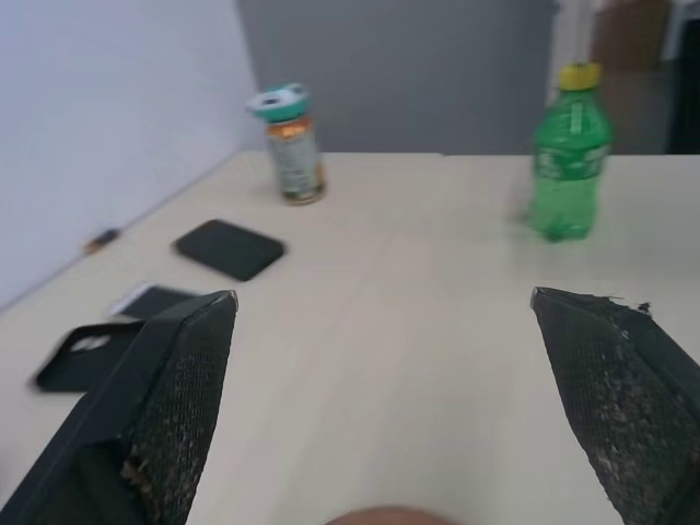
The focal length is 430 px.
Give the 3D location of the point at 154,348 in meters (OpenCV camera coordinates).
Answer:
(-0.032, 0.014, 0.070)

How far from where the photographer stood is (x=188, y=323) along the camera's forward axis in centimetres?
7.7

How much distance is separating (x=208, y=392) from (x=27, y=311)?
50.3cm

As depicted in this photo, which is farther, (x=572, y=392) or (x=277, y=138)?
(x=277, y=138)

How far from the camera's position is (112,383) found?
6.3cm

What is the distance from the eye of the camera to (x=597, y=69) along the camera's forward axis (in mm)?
358

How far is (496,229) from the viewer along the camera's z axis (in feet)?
1.429

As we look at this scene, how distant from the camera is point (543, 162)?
0.397 m

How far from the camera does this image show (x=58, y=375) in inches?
14.95

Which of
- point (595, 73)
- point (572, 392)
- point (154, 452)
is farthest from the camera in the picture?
point (595, 73)

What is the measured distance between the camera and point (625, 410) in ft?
0.230

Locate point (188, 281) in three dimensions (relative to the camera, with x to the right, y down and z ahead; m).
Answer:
(-0.173, 0.018, 0.461)

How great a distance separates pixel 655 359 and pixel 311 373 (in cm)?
28.9

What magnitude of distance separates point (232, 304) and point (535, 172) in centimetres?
38.7

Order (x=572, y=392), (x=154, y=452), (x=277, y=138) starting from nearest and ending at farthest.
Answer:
(x=154, y=452) < (x=572, y=392) < (x=277, y=138)

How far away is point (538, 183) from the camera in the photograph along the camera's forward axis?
1.345 ft

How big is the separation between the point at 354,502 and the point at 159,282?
1.086ft

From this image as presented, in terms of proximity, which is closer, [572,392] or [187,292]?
[572,392]

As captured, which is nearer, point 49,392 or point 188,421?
point 188,421

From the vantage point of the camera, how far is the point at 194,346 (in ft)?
0.251

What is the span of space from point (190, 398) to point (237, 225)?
1.558 ft

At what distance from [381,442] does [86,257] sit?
472mm

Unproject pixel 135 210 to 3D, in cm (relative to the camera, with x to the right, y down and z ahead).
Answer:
(-33.2, -8.4, 66.0)
